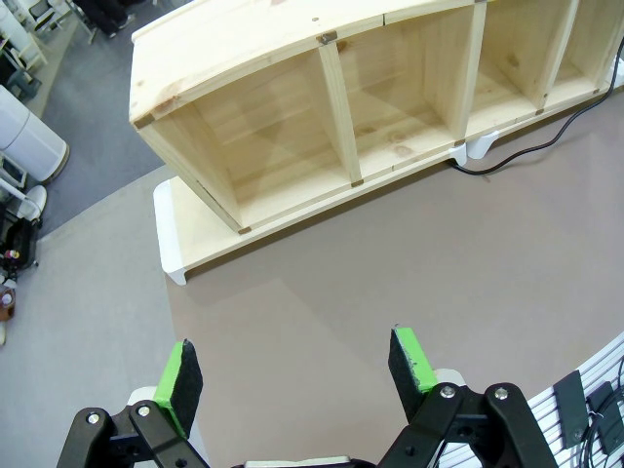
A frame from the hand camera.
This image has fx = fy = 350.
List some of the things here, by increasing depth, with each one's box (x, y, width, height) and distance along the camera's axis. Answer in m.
1. wooden cubby shelf: [130, 0, 494, 272]; 0.595 m
2. white cylindrical bin: [0, 86, 68, 95]; 1.445 m

